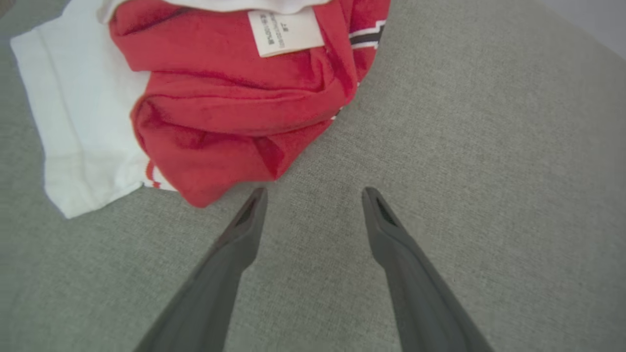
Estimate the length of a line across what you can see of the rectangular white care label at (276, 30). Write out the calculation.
Physical span ≈ 3.0 cm
Opposite edges: (253, 35), (317, 22)
Span in the image = √((317 − 253)² + (35 − 22)²) = 65 px
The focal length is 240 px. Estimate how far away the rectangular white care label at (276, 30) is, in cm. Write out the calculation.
Depth = focal length × physical span / span in the image = 240 × 3.0 / 65 = 11.1 cm
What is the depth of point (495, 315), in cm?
12.0
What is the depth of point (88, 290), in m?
0.109
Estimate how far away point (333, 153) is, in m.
0.129
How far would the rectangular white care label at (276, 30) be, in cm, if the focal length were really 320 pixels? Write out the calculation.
Depth = focal length × physical span / span in the image = 320 × 3.0 / 65 = 14.8 cm
